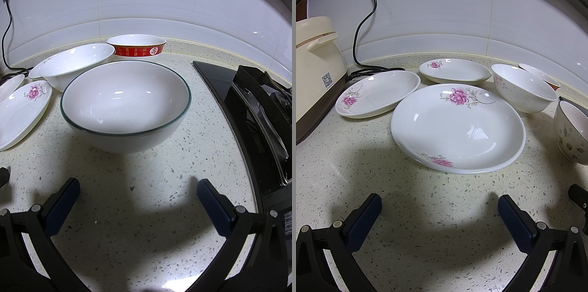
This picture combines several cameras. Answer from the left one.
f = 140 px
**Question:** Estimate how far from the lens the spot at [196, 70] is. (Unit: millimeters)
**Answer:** 247 millimeters.

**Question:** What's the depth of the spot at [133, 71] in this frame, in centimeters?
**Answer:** 14.1 centimeters.

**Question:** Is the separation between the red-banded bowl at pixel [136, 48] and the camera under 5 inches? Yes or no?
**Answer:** No.

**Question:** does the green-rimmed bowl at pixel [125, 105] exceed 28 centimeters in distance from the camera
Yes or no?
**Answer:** No.

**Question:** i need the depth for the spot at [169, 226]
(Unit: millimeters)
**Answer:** 97 millimeters.

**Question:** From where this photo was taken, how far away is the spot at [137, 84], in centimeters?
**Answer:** 14.9 centimeters.

